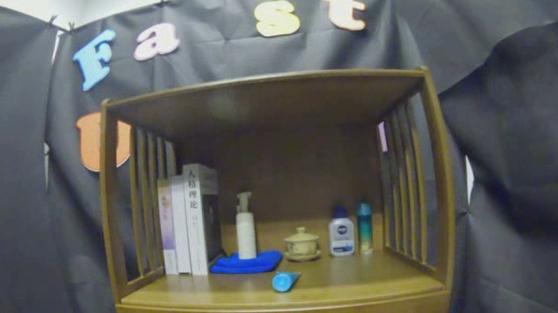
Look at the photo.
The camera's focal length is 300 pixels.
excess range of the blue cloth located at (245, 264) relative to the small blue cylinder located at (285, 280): 0.136 m
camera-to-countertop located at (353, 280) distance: 0.474 m
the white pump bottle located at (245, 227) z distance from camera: 0.704 m
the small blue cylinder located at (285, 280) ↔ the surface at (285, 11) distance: 1.332 m
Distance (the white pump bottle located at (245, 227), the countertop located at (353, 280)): 0.320 m
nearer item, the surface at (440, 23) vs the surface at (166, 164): the surface at (166, 164)
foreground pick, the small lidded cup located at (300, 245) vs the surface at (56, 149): the small lidded cup located at (300, 245)
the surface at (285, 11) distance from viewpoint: 1.281 m
